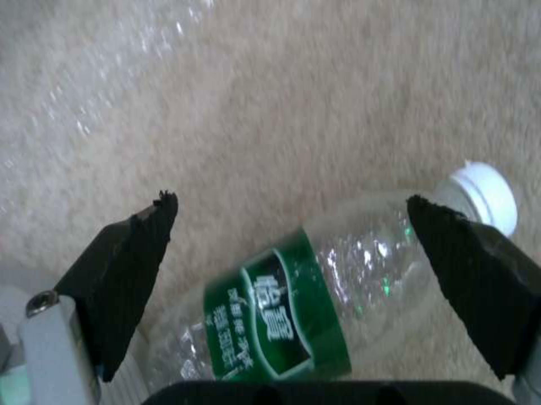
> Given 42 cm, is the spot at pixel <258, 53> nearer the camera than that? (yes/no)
yes
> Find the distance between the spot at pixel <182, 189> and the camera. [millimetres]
202 mm
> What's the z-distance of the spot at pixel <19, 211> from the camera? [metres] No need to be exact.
0.23 m
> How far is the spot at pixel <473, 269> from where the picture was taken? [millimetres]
86 mm
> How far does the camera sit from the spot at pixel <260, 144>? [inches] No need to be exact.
8 in
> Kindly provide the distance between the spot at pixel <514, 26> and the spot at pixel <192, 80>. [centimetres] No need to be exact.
21 cm
